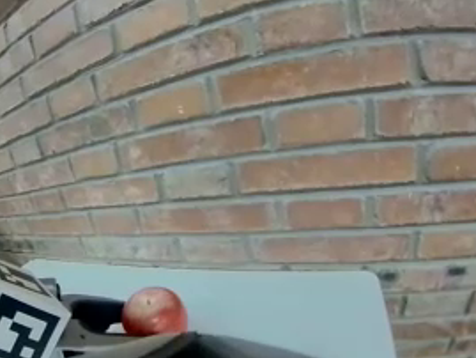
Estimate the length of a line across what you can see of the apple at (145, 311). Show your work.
Physical size ≈ 7.4 cm
Edges: (122, 311), (186, 311)
Apparent size = 186 - 122 = 64 px
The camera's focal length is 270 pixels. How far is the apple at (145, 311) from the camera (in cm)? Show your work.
Depth = focal length * physical size / apparent size = 270 * 7.4 / 64 = 31.2 cm
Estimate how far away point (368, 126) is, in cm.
27.8
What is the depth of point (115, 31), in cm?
32.3
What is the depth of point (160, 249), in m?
0.471
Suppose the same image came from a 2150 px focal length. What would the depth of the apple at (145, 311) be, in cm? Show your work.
Depth = focal length * physical size / apparent size = 2150 * 7.4 / 64 = 248.6 cm
